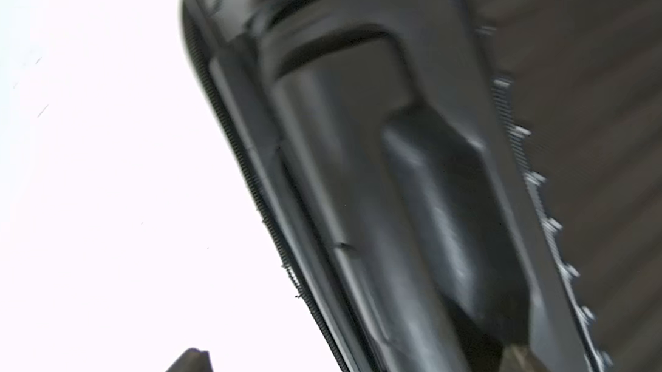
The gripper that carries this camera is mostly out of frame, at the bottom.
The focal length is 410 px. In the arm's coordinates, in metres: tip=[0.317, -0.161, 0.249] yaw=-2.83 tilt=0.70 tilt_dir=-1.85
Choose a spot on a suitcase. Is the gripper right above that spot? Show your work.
Suitcase: pixel (661, 91)
Spot straight below the gripper: (224, 236)
Gap right in the picture: about 0.147 m
Gap up in the picture: about 0.075 m
Picture right, in the arm's axes = (cos(yaw), sin(yaw)) = (cos(-2.83), sin(-2.83)) = (-0.952, -0.307)
Picture up, in the arm's axes = (-sin(yaw), cos(yaw)) = (0.307, -0.952)
Move = gap right * picture right + gap up * picture up = 0.147 * (-0.952, -0.307) + 0.075 * (0.307, -0.952) = (-0.117, -0.117) m
Goal = tip + move = (0.317, -0.161) + (-0.117, -0.117) = (0.200, -0.278) m
Length of the move = sqrt((-0.117)^2 + (-0.117)^2) = 0.165 m
Lined up (within 0.02 m)? 0.165 >= 0.02, so no
